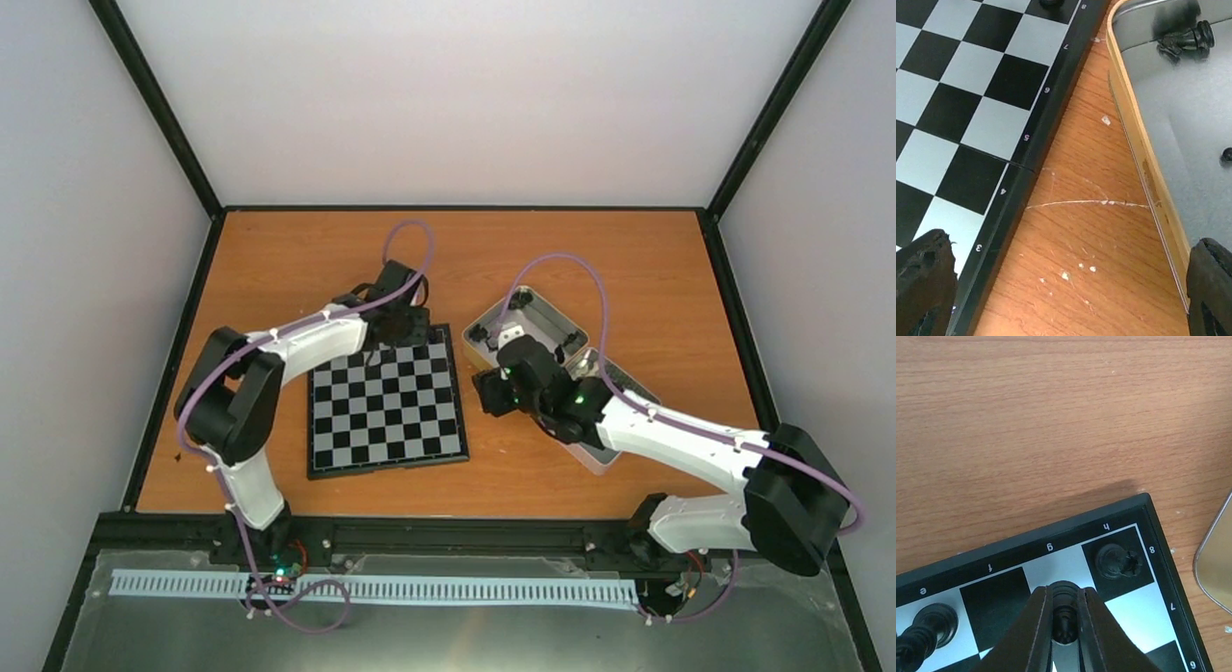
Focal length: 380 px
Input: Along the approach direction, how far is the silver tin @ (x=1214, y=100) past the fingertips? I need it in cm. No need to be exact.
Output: approx. 14 centimetres
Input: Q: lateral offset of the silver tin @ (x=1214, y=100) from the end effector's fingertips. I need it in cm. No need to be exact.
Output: right by 8 centimetres
